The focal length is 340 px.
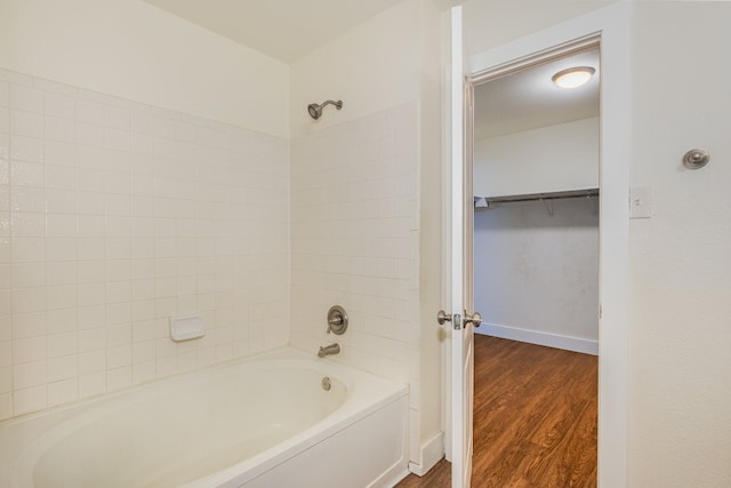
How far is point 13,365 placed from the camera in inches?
54.4

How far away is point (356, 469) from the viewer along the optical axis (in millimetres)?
1460

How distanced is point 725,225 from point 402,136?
128 cm

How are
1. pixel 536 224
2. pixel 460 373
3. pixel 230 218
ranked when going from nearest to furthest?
pixel 460 373, pixel 230 218, pixel 536 224

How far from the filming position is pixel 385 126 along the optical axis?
1.82 m

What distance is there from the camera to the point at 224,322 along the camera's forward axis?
203 cm

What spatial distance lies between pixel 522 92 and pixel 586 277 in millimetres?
1987

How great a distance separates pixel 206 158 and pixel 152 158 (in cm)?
28

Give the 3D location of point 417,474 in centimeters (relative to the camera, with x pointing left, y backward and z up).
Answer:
(-26, -172, -116)

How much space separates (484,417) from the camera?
2270mm

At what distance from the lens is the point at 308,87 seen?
222 centimetres

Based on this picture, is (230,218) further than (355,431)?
Yes

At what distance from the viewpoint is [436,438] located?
6.03 ft

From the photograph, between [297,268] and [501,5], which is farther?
[297,268]

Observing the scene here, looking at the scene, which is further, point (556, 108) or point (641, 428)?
point (556, 108)

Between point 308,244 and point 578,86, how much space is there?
2.42 m

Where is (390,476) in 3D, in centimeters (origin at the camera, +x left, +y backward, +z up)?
(-12, -164, -111)

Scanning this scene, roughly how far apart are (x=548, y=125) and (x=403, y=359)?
3.22 m

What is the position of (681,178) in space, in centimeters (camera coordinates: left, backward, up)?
(-113, -122, 23)

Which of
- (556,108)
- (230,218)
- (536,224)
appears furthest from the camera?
(536,224)

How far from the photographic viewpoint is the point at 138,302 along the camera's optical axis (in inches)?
66.8

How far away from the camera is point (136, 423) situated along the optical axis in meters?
1.54

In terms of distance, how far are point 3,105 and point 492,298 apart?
169 inches
